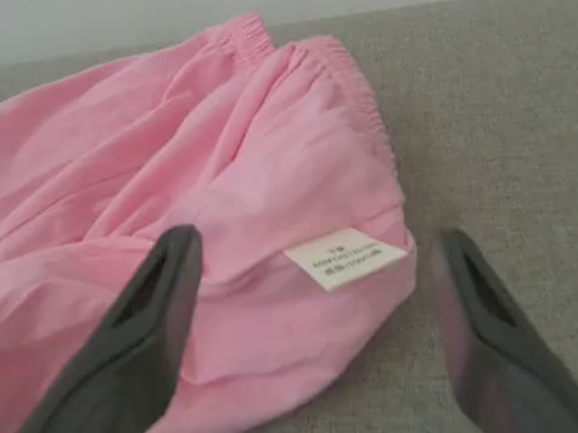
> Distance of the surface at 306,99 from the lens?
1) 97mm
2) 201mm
2
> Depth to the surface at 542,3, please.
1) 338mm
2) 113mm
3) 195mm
1
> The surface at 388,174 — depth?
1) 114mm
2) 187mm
2
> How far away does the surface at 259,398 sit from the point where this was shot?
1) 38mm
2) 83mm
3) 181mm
3
